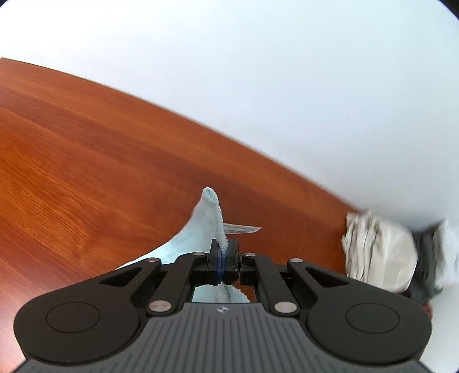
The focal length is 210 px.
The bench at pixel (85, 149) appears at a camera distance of 29.9 cm.
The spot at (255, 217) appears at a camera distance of 37.5 cm.
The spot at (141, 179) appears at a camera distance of 31.9 cm.
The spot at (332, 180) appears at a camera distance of 46.2 cm.
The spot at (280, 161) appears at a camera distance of 46.0 cm.
